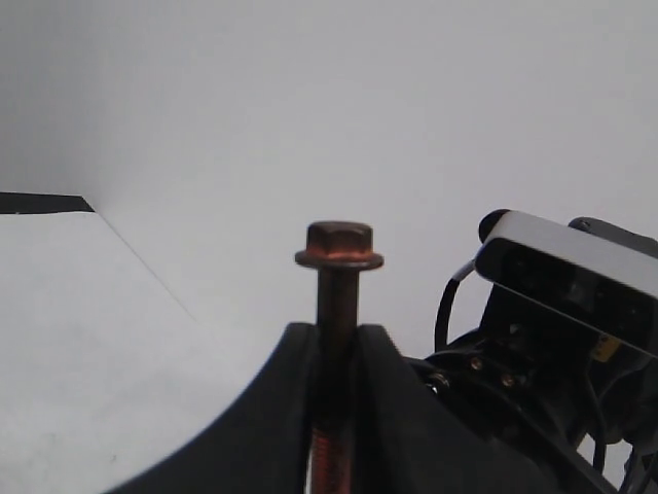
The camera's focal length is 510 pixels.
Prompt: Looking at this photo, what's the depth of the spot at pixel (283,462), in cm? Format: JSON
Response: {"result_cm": 6.5}

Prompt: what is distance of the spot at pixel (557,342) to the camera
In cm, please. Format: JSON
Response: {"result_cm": 21.0}

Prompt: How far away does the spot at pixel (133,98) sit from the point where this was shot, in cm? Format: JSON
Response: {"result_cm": 79.8}

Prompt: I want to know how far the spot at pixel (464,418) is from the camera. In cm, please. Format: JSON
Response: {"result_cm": 17.7}

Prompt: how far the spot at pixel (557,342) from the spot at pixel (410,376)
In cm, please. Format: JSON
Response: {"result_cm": 14.3}

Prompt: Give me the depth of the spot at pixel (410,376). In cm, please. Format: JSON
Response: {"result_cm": 9.2}

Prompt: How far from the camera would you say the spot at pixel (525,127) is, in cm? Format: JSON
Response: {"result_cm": 63.1}

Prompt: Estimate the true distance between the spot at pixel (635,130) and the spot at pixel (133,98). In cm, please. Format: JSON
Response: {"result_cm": 69.8}

